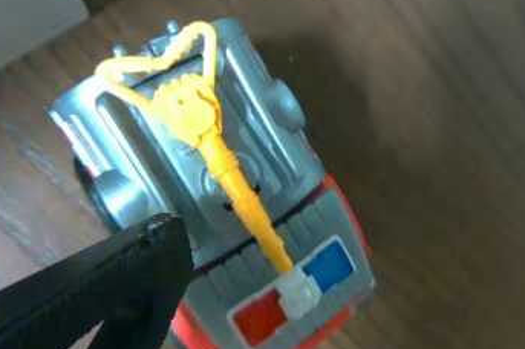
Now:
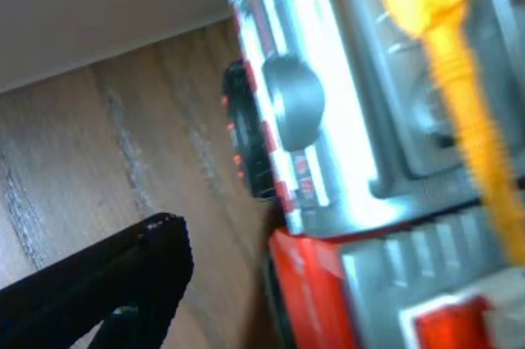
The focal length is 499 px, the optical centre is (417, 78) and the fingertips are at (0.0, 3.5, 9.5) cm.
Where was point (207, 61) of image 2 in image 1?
[22, 93]
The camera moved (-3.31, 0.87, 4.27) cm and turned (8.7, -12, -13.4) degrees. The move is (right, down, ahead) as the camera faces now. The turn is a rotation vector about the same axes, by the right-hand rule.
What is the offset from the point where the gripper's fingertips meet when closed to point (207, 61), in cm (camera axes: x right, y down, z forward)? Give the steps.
In image 1: (22, 93)
Lens distortion: too large to triangulate
Depth by eye ≈ 13.0 cm
Right of the camera = (x - centre x) * depth / focal length = (207 - 417) * 13.0 / 499 = -5.5 cm
Down from the camera = (y - centre y) * depth / focal length = (61 - 78) * 13.0 / 499 = -0.4 cm
Offset = (right, down, depth) - fingertips = (-5.5, -0.4, 13.0) - (0.0, 3.5, 9.5) = (-5.5, -3.9, 3.5) cm
Would the fingertips close on that exact spot? no
